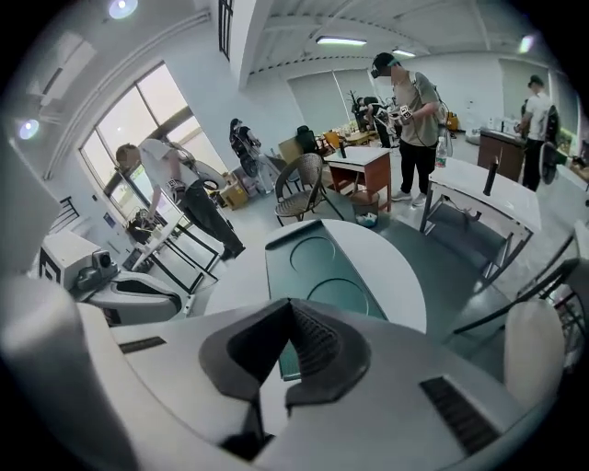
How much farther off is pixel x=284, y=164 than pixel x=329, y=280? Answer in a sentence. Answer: Relative to the camera, pixel x=284, y=164 is deeper than pixel x=329, y=280 by 1203 millimeters.
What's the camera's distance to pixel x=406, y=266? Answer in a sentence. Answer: The depth of pixel x=406, y=266 is 232 millimeters.
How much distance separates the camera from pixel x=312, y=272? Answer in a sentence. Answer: Pixel x=312, y=272 has a depth from the camera of 229 millimeters.
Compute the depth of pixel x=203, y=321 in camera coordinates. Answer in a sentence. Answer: The camera sees pixel x=203, y=321 at a depth of 70 millimeters.
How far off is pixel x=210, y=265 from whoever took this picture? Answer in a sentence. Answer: The picture puts pixel x=210, y=265 at a depth of 1703 millimeters.
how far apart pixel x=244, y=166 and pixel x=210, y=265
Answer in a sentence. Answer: The distance separating pixel x=244, y=166 and pixel x=210, y=265 is roughly 1867 millimeters.
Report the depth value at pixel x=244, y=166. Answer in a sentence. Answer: Looking through the camera, pixel x=244, y=166 is about 2447 millimeters away.
